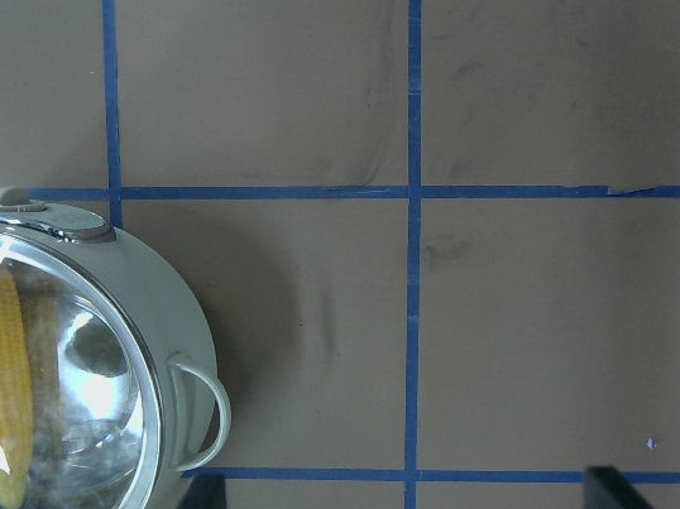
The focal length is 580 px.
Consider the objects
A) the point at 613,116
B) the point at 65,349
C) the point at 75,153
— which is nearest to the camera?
the point at 65,349

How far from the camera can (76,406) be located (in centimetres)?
41.7

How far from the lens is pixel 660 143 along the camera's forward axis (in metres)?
0.451

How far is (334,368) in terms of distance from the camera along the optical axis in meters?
0.485

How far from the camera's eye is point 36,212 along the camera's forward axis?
0.396 m

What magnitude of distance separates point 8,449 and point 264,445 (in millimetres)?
189

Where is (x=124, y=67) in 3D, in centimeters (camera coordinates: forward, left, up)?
(47.3, 17.1, 14.9)

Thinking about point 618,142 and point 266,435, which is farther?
point 266,435

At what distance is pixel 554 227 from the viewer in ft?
1.517

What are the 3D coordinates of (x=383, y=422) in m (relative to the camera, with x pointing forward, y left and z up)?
(0.487, -0.037, -0.141)

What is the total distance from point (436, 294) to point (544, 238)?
0.319 ft

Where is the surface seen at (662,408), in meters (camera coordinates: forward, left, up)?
(0.470, -0.266, -0.127)

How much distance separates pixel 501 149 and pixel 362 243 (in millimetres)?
133

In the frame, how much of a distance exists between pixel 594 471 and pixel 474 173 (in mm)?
357

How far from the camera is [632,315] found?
1.524 feet

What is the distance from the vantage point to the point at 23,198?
1.319ft

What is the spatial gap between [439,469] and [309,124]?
1.002ft

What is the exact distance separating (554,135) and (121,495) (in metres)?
0.410

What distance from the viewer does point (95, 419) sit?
0.416 metres

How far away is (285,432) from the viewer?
1.618 ft

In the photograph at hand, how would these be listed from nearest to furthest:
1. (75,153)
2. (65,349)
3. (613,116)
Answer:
(65,349) < (613,116) < (75,153)

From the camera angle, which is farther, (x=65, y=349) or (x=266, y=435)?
(x=266, y=435)

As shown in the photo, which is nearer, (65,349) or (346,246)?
(65,349)
